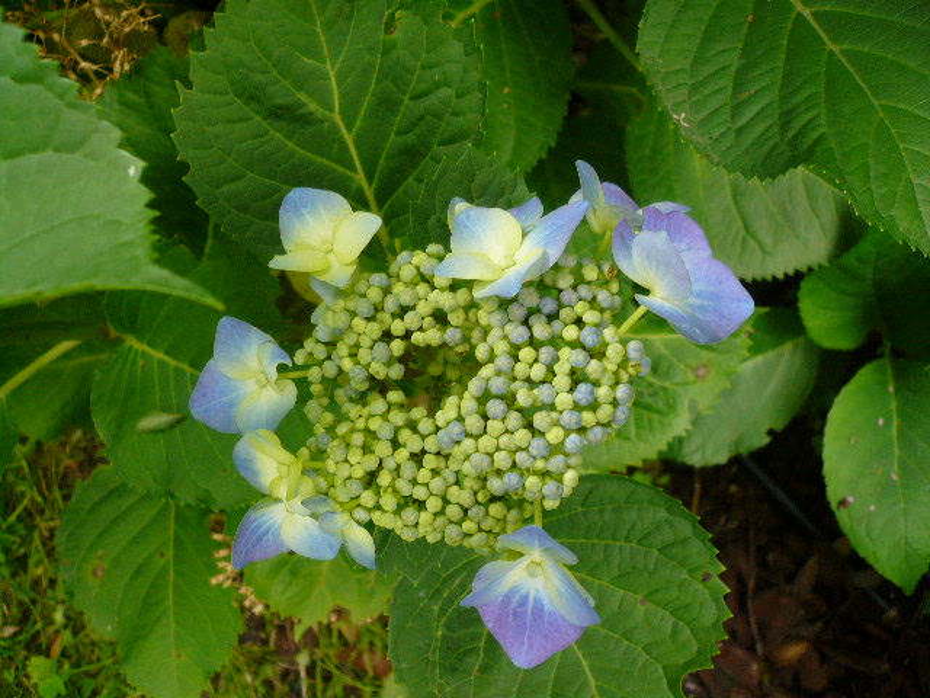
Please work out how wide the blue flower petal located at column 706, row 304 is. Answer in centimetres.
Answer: 2.1
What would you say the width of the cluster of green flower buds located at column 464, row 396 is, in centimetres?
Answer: 8.0
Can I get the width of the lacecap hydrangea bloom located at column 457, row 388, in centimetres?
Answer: 12.9
